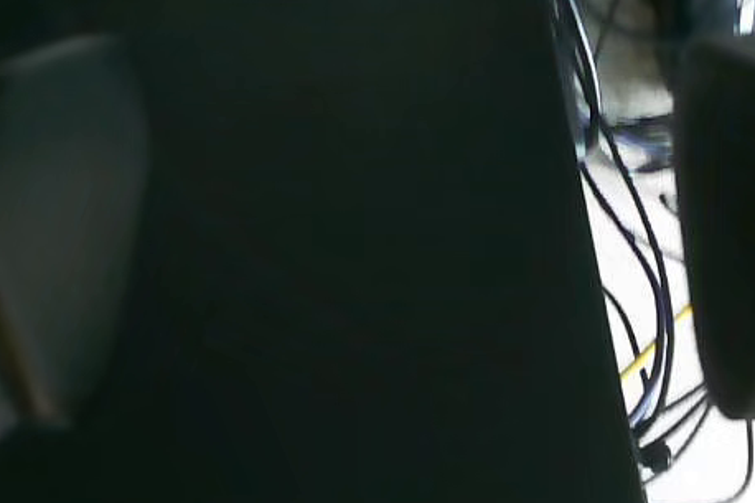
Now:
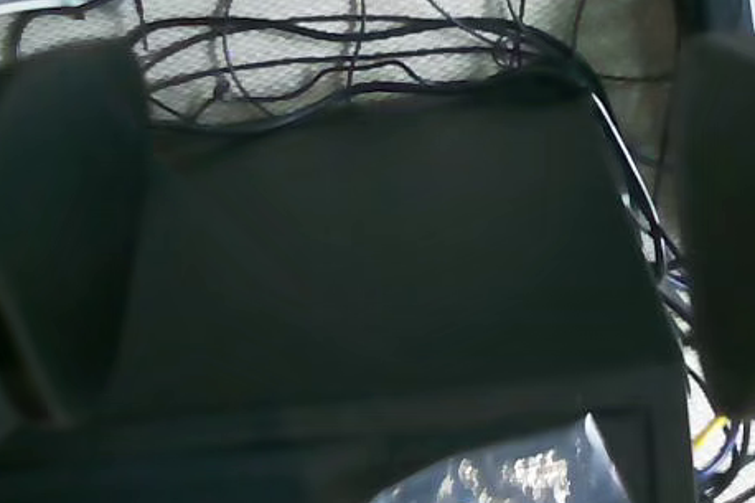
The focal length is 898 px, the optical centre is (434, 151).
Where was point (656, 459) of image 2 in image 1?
out of view
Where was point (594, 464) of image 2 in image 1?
out of view
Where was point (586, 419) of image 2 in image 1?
out of view
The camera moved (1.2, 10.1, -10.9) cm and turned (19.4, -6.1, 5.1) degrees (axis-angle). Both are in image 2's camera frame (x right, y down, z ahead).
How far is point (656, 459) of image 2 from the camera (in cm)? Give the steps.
Match in image 1: out of view, so can't triangulate
Depth: about 30.2 cm
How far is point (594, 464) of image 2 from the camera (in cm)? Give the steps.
Match in image 1: out of view, so can't triangulate
Depth: about 30.3 cm
